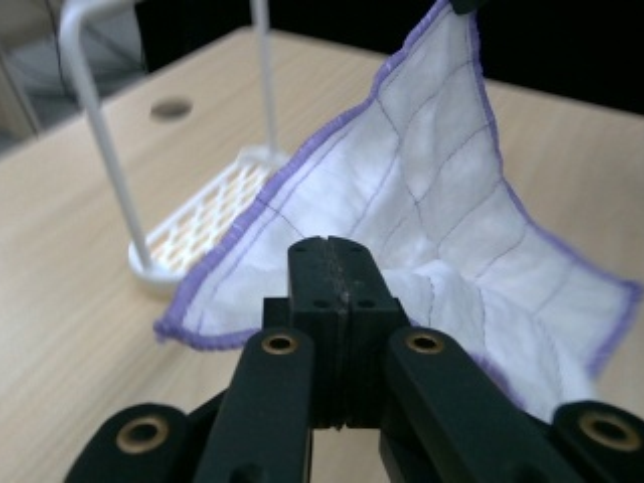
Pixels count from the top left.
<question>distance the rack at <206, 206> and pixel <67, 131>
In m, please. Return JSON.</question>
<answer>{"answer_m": 0.229}</answer>
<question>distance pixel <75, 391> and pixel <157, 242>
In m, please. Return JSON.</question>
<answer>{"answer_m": 0.119}</answer>
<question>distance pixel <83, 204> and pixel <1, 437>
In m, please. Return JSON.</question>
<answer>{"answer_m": 0.205}</answer>
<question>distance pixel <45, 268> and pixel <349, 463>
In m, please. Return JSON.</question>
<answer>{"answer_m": 0.263}</answer>
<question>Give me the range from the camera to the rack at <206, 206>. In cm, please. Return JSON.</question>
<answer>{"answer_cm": 35.9}</answer>
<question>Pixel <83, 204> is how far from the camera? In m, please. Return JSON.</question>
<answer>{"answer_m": 0.375}</answer>
